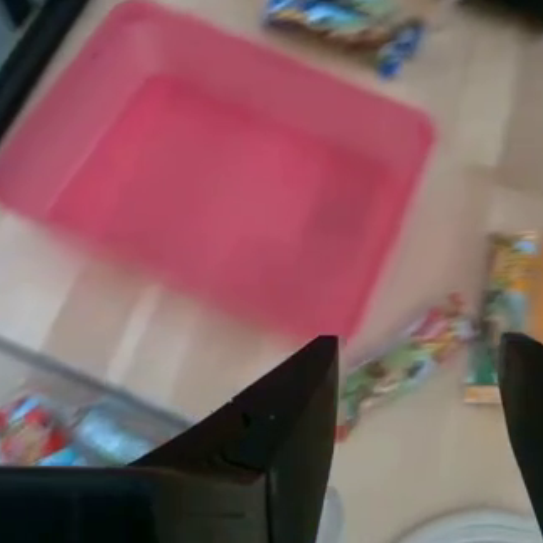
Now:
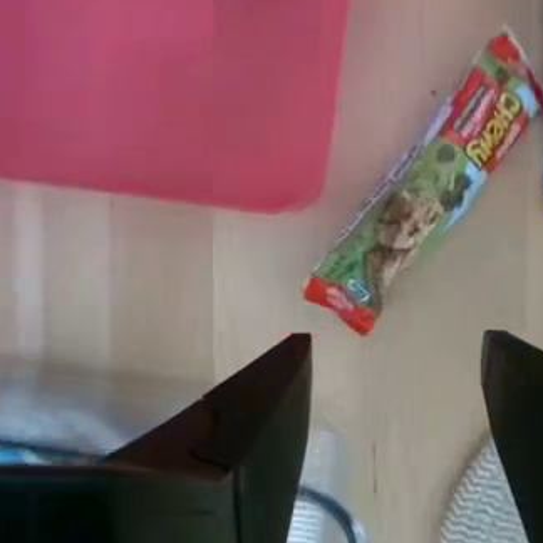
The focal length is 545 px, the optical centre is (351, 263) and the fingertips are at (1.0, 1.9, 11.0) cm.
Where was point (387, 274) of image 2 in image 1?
[364, 405]
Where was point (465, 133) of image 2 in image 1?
[425, 338]
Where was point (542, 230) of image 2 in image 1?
[457, 409]
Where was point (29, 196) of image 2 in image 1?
[150, 297]
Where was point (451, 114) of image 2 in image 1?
[421, 326]
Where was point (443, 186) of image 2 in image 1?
[406, 364]
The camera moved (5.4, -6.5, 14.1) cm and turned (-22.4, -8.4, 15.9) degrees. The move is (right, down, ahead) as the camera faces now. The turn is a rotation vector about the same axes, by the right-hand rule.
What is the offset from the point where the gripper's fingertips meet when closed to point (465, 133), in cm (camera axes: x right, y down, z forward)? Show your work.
Match in image 1: (425, 338)
Lens distortion: small
With the camera's turn undone = (425, 338) rotated by (22.4, 8.4, -15.9) degrees = (501, 86)
Disparity in y = 86 - 133 = -47 px
Pixels from centre = 86 - 263 = -177 px
Depth = (focal length * move down - pixels from centre * move ahead) / disparity = (545 * (-6.5) - (-177) * 14.1) / (-47) = (-3542.5 - (-2495.7)) / (-47) = -1046.8 / (-47) = 22.3 cm
Right of the camera = (x - centre x) * depth / focal length = (465 - 351) * 22.3 / 545 = 4.7 cm
Down from the camera = (y - centre y) * depth / focal length = (133 - 263) * 22.3 / 545 = -5.3 cm
From the fingertips = (right, down, depth) - fingertips = (4.7, -5.3, 22.3) - (1.0, 1.9, 11.0) = (3.7, -7.2, 11.3) cm
If I closed now, would that point be between the fingertips? no
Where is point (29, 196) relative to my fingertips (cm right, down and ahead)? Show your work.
Match in image 1: (150, 297)
Lens distortion: small
With the camera's turn undone = (150, 297) rotated by (22.4, 8.4, -15.9) degrees = (218, 127)
Disparity in x = 218 - 29 = 189 px
Pixels from centre = 218 - 351 = -133 px
Depth = (focal length * move right - pixels from centre * move ahead) / disparity = (545 * 5.4 - (-133) * 14.1) / 189 = (2943 - (-1875.3)) / 189 = 4818.3 / 189 = 25.5 cm
Right of the camera: about -15.3 cm
Down from the camera: about -3.1 cm
From the fingertips = (right, down, depth) - fingertips = (-15.3, -3.1, 25.5) - (1.0, 1.9, 11.0) = (-16.3, -5.0, 14.5) cm
If I closed now, would that point be between the fingertips? no
